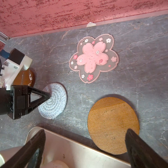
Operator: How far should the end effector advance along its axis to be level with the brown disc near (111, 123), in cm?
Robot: 8.5 cm
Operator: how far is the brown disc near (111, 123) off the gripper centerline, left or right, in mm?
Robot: right by 60 mm
